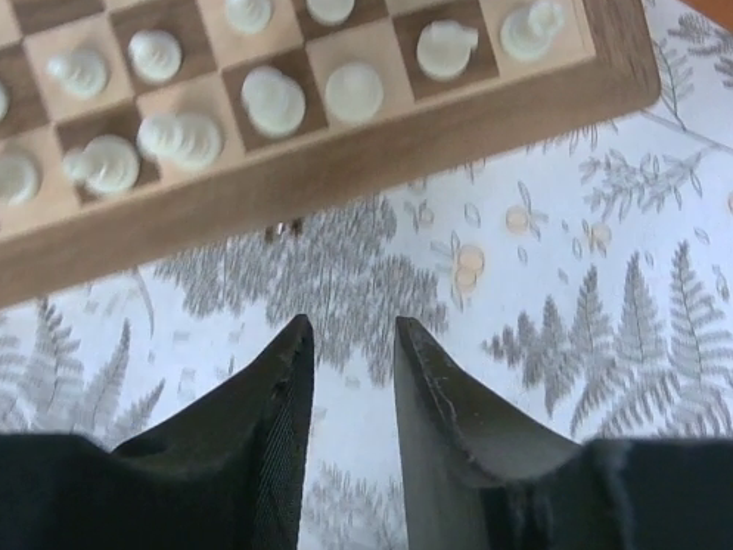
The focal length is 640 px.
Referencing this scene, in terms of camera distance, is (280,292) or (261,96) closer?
(261,96)

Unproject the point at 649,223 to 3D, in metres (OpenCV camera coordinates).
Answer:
(0.111, -0.020, 0.251)

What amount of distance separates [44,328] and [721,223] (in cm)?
27.2

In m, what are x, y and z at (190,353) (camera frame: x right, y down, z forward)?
(-0.070, 0.031, 0.254)

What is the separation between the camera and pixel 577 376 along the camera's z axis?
0.259m

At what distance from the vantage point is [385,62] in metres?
0.216

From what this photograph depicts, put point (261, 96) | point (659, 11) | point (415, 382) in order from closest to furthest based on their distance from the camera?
point (415, 382), point (261, 96), point (659, 11)

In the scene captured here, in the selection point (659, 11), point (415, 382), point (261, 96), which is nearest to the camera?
point (415, 382)

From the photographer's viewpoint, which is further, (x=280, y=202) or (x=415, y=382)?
(x=280, y=202)

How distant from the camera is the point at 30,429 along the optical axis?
258 millimetres

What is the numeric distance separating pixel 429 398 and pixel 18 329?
8.52 inches

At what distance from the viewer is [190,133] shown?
216 millimetres

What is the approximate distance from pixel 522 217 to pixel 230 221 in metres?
0.112

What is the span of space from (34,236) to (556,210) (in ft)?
0.636

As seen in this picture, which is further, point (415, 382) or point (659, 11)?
point (659, 11)

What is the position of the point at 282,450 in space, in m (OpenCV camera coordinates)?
(-0.012, 0.025, 0.091)

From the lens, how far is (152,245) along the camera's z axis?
0.736 feet

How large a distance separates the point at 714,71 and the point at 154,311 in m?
0.238

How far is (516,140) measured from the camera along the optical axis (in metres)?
0.222

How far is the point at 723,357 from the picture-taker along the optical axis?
259mm

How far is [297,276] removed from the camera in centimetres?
25.1

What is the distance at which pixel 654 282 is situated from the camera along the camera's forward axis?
25.4cm

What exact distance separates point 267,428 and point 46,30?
192 mm
